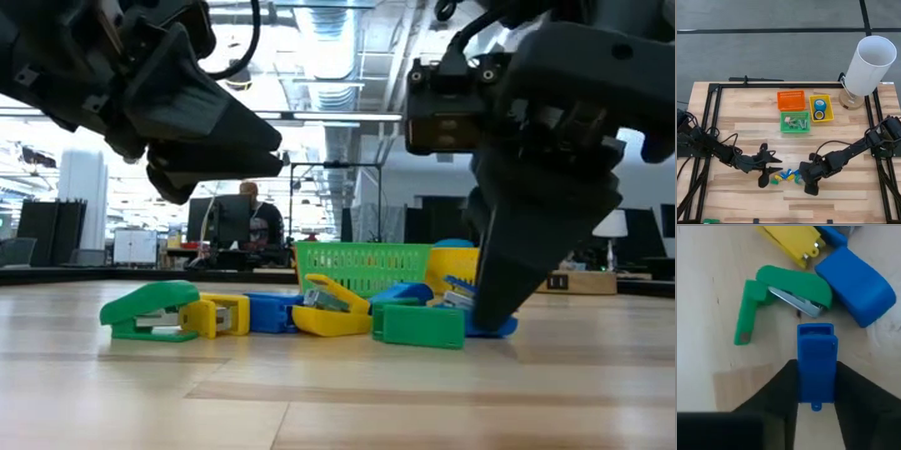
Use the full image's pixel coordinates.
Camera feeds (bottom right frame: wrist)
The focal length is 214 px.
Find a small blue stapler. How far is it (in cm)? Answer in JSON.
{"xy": [816, 356], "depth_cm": 8.6}
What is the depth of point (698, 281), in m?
0.12
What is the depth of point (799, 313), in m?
0.11
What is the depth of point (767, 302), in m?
0.10
